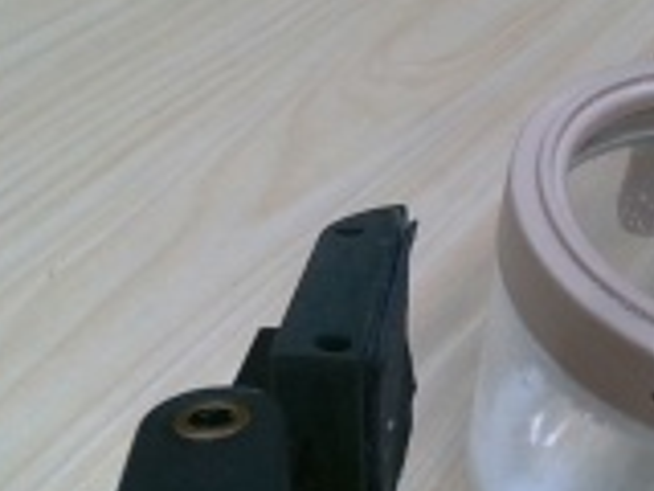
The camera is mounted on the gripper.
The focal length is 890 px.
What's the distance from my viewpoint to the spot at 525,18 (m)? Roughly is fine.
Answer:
0.35 metres
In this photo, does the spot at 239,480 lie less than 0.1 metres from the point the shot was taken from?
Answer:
yes
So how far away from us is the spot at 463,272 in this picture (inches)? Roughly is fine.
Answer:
10 inches
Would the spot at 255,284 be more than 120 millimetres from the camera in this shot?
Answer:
yes
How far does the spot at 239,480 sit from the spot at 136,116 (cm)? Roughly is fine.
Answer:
25 centimetres
